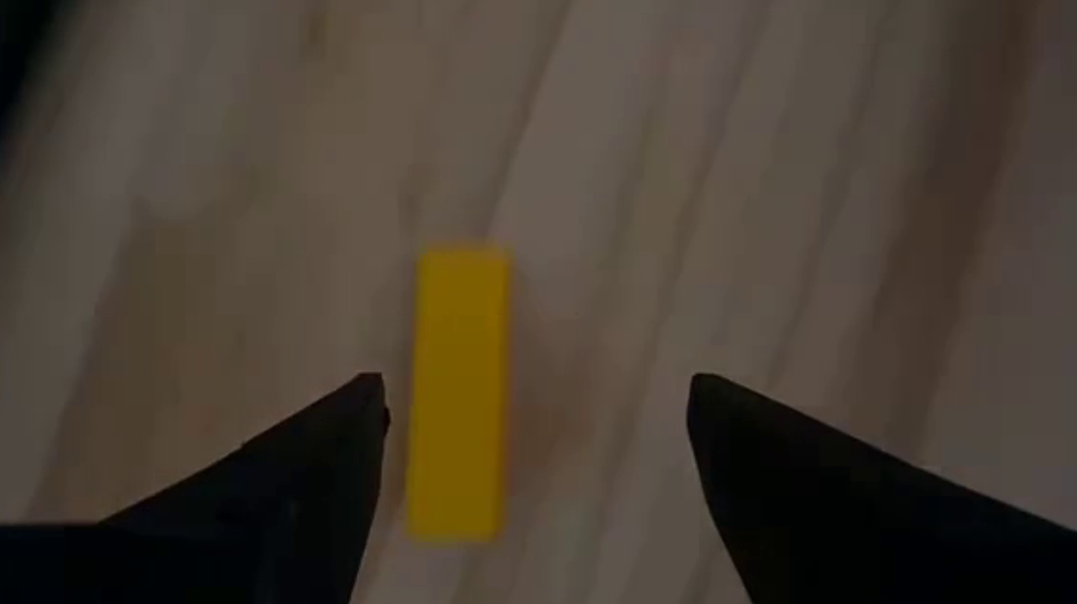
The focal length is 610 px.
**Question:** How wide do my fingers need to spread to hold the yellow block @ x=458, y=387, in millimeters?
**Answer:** 25 mm or so.

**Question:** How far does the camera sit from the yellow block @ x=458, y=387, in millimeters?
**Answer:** The depth is 157 mm.

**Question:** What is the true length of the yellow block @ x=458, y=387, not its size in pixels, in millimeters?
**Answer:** Somewhere around 76 mm.

